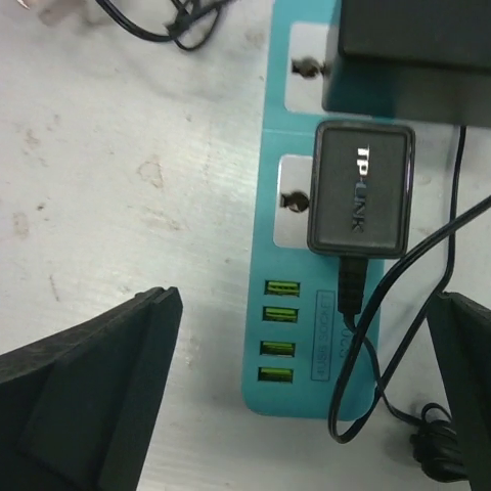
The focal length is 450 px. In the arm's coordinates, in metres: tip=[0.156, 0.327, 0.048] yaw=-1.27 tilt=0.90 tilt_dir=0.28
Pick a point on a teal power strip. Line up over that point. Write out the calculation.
Teal power strip: at (296, 335)
Going straight down, the gripper lands at: (303, 296)
Error right in the picture ≈ -0.002 m
Error up in the picture ≈ -0.013 m
Picture right, in the arm's axes = (cos(yaw), sin(yaw)) = (cos(-1.27), sin(-1.27)) = (0.296, -0.955)
Picture up, in the arm's axes = (-sin(yaw), cos(yaw)) = (0.955, 0.296)
Move = error right * picture right + error up * picture up = -0.002 * (0.296, -0.955) + (-0.013) * (0.955, 0.296) = (-0.013, -0.002) m
New position = tip + move = (0.156, 0.327) + (-0.013, -0.002) = (0.143, 0.325) m
Distance to move = sqrt((-0.013)^2 + (-0.002)^2) = 0.013 m
Already lined up (within 0.02 m)? 0.013 < 0.02, so yes
